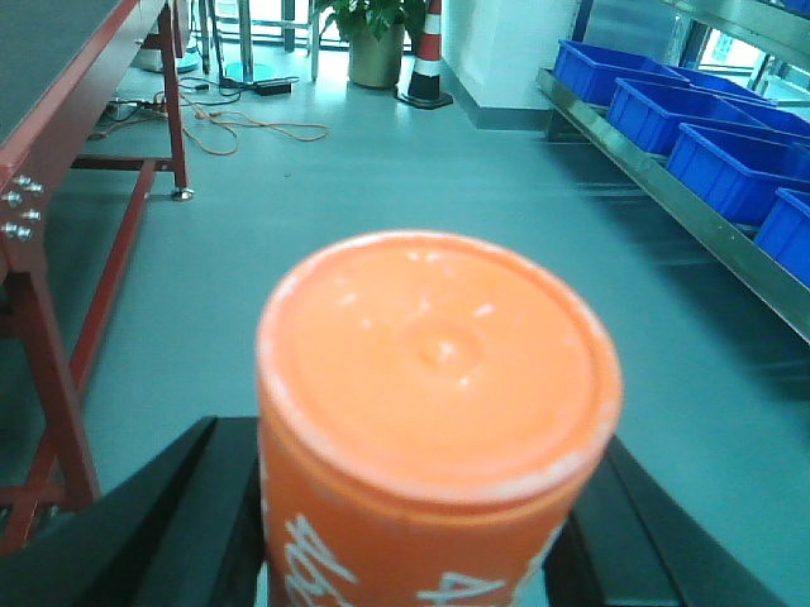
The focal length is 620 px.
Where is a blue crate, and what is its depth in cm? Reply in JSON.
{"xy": [589, 68], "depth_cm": 243.9}
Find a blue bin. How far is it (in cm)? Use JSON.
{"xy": [782, 237], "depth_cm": 154.9}
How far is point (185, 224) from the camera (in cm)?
205.6
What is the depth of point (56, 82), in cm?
97.3
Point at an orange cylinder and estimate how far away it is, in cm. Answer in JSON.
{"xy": [439, 380], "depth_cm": 8.1}
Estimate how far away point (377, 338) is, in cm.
8.5
